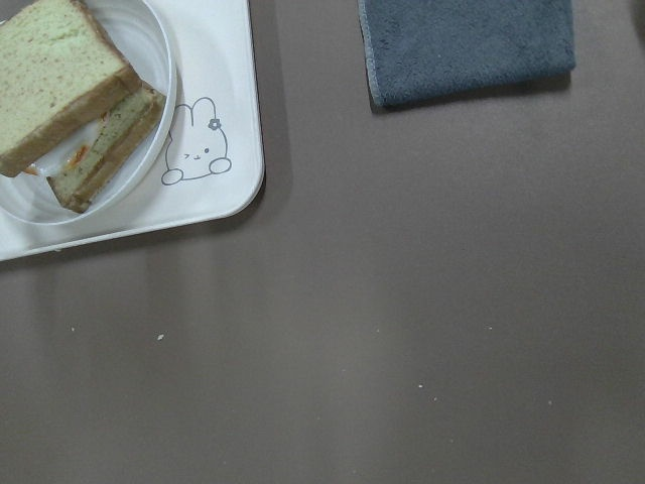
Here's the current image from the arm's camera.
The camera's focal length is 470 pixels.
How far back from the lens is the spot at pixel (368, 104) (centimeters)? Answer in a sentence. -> From the lens, the spot at pixel (368, 104) is about 32.3cm away.
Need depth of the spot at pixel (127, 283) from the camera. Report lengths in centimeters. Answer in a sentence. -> The depth of the spot at pixel (127, 283) is 36.3cm.
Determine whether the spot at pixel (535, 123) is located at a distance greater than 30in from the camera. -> No.
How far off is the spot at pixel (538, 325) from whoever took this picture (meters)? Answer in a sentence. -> The camera sees the spot at pixel (538, 325) at a depth of 0.271m.
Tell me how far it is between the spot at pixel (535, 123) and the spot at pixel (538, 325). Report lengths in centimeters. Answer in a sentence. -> The vector from the spot at pixel (535, 123) to the spot at pixel (538, 325) has a length of 12.3cm.
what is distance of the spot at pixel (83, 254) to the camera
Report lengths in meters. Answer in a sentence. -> From the viewpoint of this photo, the spot at pixel (83, 254) is 0.380m away.
